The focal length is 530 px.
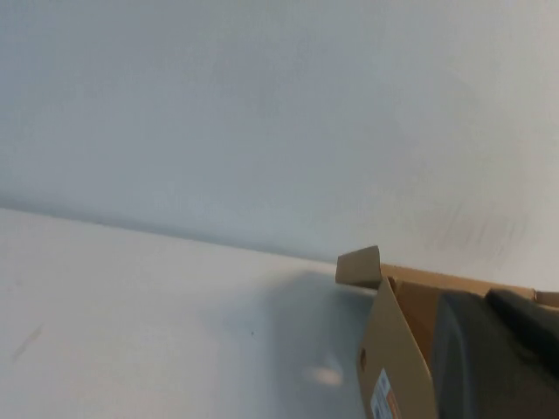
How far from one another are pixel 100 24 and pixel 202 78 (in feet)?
0.46

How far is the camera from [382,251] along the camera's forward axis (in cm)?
84.1

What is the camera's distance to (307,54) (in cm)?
69.4

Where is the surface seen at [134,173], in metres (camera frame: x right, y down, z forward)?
(-0.207, -0.070, 0.773)

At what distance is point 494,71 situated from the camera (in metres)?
0.71

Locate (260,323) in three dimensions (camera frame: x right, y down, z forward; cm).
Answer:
(-2.0, 13.2, 68.4)

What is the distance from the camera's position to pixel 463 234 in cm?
83.0

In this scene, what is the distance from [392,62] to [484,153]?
194 millimetres

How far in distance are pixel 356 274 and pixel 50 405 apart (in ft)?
1.25

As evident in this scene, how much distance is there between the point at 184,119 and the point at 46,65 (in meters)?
0.19

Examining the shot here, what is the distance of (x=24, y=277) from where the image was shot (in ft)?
2.22

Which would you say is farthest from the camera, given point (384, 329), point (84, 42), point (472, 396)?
point (84, 42)

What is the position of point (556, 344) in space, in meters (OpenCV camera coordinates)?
(0.046, 0.020, 0.087)

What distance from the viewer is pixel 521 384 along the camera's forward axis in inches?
2.97

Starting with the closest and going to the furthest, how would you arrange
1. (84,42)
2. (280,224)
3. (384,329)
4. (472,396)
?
1. (472,396)
2. (384,329)
3. (84,42)
4. (280,224)

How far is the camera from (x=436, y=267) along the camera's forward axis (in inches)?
33.70

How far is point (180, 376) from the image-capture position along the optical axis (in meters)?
0.57

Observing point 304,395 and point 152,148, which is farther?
point 152,148

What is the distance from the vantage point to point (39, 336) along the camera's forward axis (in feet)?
1.91

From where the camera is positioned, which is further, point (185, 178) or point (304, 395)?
point (185, 178)

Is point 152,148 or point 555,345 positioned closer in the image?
point 555,345

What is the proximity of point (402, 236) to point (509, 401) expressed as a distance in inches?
30.50

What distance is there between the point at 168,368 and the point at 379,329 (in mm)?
234
